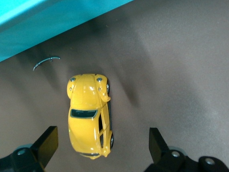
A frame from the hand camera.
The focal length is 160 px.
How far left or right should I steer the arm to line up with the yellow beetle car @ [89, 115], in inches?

left: 0.6

